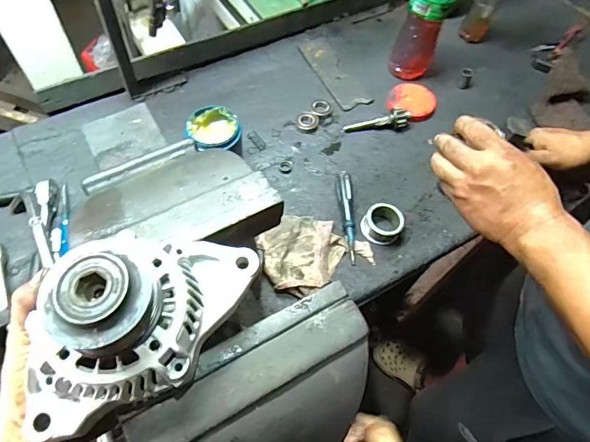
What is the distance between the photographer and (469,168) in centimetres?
44.7

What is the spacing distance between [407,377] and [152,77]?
1.090m

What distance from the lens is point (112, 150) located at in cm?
53.1

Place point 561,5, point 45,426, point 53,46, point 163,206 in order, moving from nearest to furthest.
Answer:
point 45,426 < point 163,206 < point 53,46 < point 561,5

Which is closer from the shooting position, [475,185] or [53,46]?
[475,185]

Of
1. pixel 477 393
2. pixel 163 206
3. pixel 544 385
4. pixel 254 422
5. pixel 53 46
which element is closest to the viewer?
pixel 254 422

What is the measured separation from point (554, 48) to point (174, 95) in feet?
2.470

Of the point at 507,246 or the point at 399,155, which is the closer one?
the point at 507,246

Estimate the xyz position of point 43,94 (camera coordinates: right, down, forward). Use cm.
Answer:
(-46.9, -23.6, 70.5)

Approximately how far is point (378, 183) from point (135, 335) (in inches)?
21.86

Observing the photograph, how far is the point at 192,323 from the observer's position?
0.271m

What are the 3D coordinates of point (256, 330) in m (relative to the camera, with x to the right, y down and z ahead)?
(-0.031, 0.087, 0.316)

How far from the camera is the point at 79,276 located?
23.4 cm

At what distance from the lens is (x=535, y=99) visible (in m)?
0.799

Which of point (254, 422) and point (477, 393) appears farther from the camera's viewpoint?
point (477, 393)

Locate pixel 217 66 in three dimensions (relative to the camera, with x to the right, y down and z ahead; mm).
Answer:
(-163, -321, 819)

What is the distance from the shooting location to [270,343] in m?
0.313

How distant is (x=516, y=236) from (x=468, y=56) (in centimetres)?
58.8

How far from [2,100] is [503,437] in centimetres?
117.4

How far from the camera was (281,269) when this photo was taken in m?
0.596

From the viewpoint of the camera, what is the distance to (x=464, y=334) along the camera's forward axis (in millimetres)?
1204

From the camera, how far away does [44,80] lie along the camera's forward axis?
0.783 m

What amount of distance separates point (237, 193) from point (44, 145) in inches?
20.87
